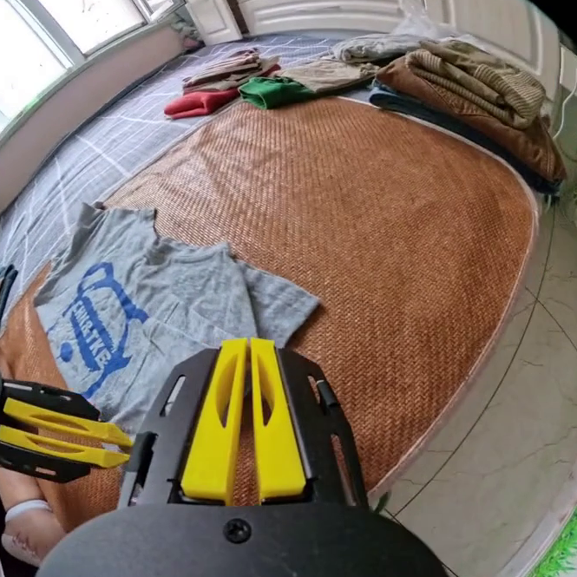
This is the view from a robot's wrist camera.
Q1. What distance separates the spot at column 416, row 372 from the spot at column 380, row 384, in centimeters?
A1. Roughly 4.0 cm in a straight line.

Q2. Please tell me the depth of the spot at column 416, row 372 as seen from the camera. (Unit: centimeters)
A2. Roughly 21.5 cm from the viewpoint.

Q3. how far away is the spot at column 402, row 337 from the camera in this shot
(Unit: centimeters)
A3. 23.3 cm.

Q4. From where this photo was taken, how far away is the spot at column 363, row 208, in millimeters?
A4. The camera is 333 mm from the spot at column 363, row 208.

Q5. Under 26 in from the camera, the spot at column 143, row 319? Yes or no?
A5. yes

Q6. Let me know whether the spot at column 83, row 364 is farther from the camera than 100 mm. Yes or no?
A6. yes

